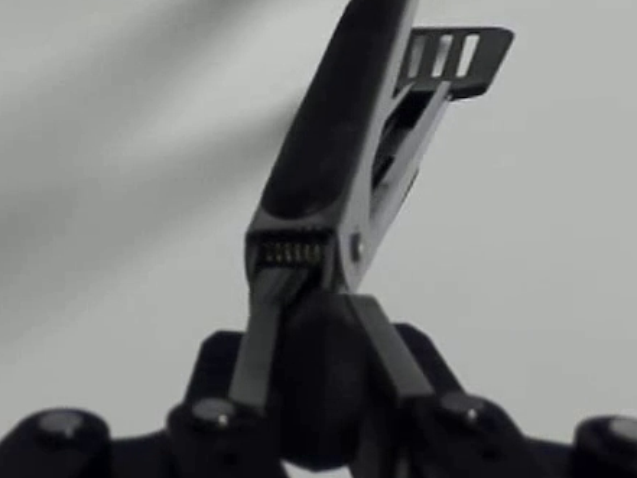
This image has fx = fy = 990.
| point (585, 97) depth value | 50.0 cm |
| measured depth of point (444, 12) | 46.1 cm |
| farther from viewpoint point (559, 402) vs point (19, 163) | Point (559, 402) |
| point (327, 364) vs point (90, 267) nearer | Point (327, 364) |
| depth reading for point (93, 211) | 40.1 cm |
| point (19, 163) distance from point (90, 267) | 5.3 cm |
